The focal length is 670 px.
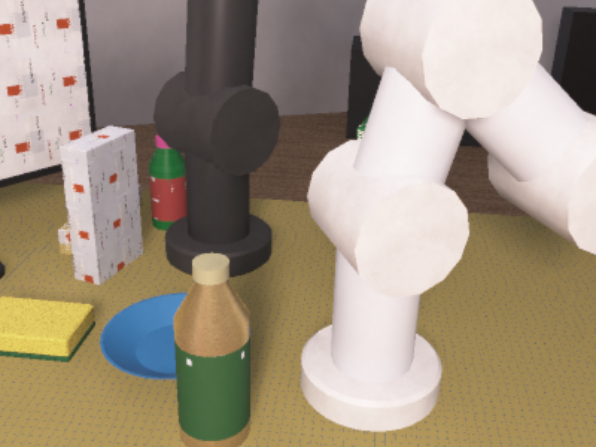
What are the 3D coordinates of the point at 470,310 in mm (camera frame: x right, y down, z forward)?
(209, 105, 804)

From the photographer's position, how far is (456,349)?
733mm

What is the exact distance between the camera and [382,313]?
1.945ft

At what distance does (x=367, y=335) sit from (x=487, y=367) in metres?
0.179

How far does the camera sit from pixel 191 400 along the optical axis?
0.569 metres

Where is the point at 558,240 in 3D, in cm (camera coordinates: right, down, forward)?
(38.8, 2.6, 98.1)

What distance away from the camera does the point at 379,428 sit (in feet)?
2.007

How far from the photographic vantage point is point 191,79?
78.8 cm

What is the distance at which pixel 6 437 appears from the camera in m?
0.605

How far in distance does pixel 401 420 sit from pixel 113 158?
454 millimetres

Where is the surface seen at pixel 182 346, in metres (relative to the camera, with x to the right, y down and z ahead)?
(-0.094, 0.100, 0.551)

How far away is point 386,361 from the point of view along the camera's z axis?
0.616 m

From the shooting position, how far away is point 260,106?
800 mm

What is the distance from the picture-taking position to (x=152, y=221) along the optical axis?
0.988 meters
